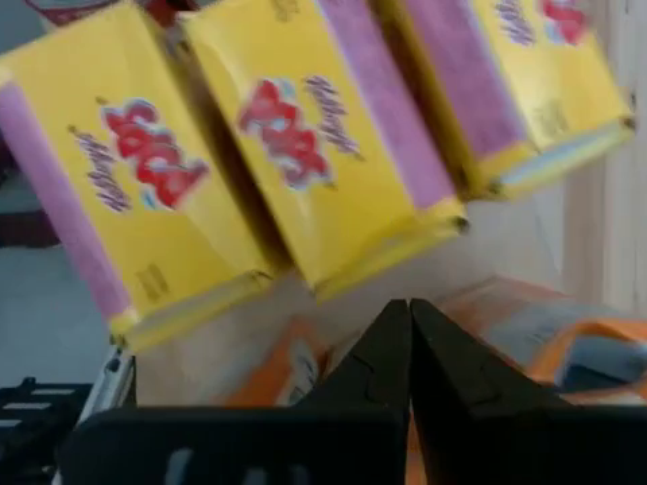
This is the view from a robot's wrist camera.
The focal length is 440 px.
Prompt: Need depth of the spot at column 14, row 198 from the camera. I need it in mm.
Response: 1252 millimetres

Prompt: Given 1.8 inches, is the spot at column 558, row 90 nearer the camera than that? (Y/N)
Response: N

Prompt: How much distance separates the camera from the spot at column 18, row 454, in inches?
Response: 14.4 inches

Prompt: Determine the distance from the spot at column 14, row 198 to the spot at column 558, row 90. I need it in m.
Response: 1.460 metres

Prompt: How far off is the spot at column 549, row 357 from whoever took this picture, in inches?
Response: 4.1 inches

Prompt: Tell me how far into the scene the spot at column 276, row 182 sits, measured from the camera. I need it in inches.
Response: 3.9 inches

